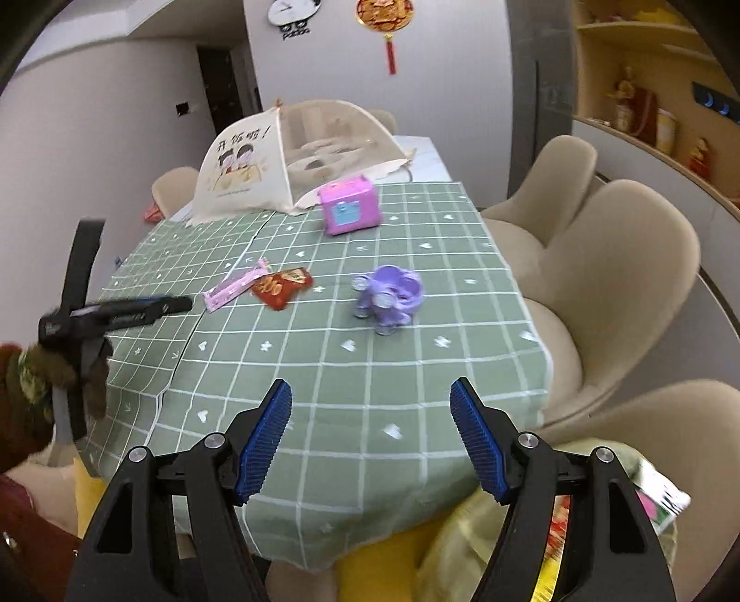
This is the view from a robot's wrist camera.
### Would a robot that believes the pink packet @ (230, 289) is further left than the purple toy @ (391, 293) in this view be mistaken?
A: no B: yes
A

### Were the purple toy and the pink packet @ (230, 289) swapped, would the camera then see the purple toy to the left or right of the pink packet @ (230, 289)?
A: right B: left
B

